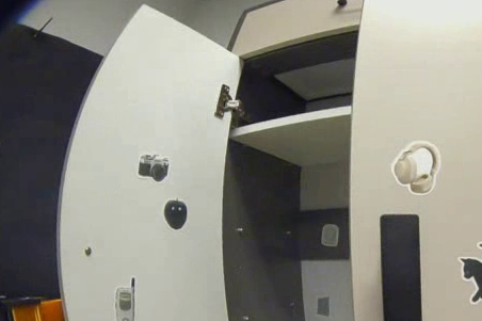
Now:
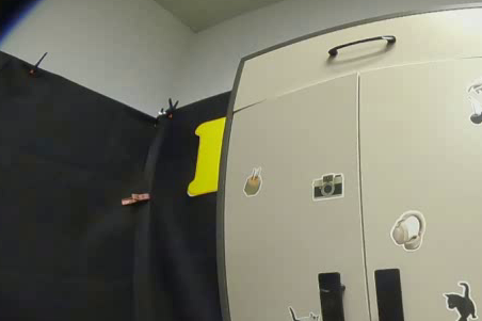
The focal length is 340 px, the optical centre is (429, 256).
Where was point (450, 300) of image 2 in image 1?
[466, 266]
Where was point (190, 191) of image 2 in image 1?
hidden
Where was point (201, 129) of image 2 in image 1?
hidden
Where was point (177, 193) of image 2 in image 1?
hidden
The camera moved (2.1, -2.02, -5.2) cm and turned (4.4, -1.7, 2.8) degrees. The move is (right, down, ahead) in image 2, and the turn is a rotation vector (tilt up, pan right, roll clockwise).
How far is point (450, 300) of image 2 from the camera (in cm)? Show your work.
Match in image 1: (466, 266)
Lens distortion: too large to triangulate
Depth by eye ~ 42.4 cm
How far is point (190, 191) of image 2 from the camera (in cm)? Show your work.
Match in image 1: hidden, so can't triangulate
Depth by eye ~ 97.7 cm
